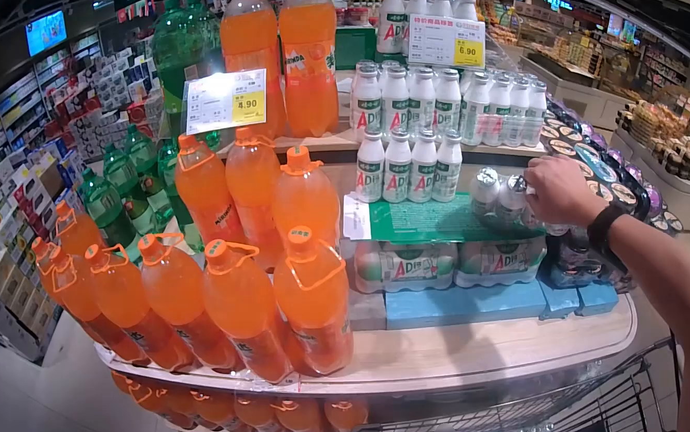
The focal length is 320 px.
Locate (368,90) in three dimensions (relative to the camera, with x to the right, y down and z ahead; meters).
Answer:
(0.036, -0.219, 0.527)

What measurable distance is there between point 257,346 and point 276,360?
77 millimetres

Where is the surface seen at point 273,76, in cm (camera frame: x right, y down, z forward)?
(-13.4, -25.5, 53.8)

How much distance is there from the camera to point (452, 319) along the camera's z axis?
23.16 inches

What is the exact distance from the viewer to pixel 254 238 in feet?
2.013

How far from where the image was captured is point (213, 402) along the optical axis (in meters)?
0.624

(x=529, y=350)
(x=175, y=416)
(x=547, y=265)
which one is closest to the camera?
(x=529, y=350)

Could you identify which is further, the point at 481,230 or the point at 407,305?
the point at 407,305

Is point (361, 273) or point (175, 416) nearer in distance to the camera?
point (361, 273)

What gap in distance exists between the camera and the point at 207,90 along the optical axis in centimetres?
49.1

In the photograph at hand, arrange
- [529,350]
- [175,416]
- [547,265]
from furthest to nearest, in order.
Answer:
[175,416]
[547,265]
[529,350]

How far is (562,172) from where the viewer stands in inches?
13.56

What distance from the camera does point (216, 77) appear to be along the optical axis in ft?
1.609

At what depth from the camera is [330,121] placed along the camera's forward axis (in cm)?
61.5

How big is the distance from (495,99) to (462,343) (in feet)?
1.597

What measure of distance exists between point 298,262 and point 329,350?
0.670 feet

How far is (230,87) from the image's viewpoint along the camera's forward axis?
492mm

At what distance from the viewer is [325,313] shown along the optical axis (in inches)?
17.31

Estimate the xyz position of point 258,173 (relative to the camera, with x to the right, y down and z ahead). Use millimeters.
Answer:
(-147, -74, 527)

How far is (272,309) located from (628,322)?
84.6 cm

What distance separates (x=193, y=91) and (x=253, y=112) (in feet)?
0.417

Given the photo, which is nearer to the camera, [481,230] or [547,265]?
[481,230]

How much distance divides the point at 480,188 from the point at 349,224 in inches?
9.33
